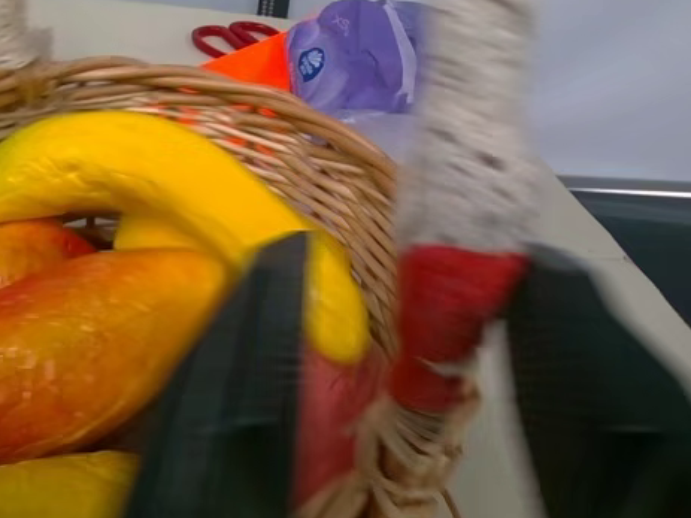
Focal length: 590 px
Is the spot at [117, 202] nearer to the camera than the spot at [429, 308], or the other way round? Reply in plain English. The closer one is the spot at [429, 308].
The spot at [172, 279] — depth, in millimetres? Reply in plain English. The spot at [172, 279] sits about 182 mm away.
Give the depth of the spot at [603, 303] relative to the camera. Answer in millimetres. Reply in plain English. It's about 77 mm away.
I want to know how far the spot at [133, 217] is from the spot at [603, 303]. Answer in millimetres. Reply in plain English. approx 165 mm
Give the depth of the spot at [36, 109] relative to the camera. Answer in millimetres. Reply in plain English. Its depth is about 216 mm.
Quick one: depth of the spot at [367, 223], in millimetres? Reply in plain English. Estimated at 229 mm.
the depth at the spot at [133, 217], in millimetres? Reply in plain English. 202 mm, roughly.
